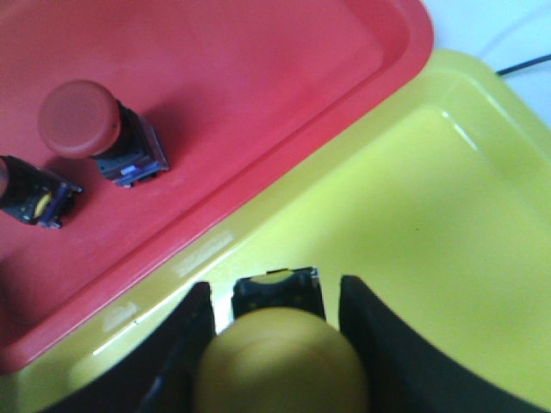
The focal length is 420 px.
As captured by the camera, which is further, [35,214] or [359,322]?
[35,214]

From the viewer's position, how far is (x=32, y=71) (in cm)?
29.4

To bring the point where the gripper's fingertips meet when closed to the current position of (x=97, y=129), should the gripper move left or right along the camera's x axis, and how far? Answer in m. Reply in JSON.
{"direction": "left", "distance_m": 0.085}

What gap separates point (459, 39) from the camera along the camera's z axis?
0.28 m

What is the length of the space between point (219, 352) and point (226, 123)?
0.664 feet

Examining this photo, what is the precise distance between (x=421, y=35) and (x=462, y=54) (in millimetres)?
26

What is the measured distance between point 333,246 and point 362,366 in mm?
169

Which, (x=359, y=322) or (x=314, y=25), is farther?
(x=314, y=25)

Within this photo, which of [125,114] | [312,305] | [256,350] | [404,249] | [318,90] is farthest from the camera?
[318,90]

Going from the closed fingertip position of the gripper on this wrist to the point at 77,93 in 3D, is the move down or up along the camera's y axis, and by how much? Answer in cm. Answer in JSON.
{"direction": "up", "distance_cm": 8.1}

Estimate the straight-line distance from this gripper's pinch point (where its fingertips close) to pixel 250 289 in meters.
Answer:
0.01

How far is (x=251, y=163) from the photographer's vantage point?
27.0cm

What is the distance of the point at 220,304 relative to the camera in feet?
0.84

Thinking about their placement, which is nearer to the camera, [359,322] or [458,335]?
[359,322]

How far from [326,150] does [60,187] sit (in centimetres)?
15.8

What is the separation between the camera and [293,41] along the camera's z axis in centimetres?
28.2

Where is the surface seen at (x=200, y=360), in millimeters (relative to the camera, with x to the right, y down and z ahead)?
(-15, 34, 90)

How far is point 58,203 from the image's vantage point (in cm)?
25.6

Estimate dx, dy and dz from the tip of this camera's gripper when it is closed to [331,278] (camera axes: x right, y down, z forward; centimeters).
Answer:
(3.2, 1.7, 13.7)

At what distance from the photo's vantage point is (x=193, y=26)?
29.0cm

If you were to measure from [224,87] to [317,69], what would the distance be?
0.204 feet

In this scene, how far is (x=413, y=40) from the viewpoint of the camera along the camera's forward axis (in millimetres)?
245

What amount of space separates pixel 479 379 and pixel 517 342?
0.673 feet

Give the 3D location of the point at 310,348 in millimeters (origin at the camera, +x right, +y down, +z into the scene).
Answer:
(8, 32, 90)

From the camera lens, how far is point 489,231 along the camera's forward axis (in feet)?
0.82

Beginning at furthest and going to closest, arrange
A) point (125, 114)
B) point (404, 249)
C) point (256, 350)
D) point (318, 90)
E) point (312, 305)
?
point (318, 90), point (404, 249), point (125, 114), point (312, 305), point (256, 350)

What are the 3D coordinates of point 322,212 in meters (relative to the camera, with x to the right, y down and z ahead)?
(0.031, 0.010, 0.261)
